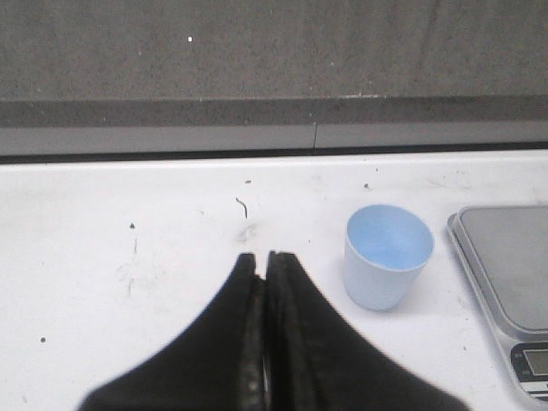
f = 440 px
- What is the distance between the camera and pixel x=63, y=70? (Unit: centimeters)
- 54 centimeters.
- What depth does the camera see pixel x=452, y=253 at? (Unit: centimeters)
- 48 centimeters.
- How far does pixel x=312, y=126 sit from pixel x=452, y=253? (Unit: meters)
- 0.22 meters.
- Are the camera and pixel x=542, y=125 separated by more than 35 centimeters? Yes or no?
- Yes.
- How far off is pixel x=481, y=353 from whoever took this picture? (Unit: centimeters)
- 41 centimeters.
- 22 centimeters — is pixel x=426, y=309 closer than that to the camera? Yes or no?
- No.
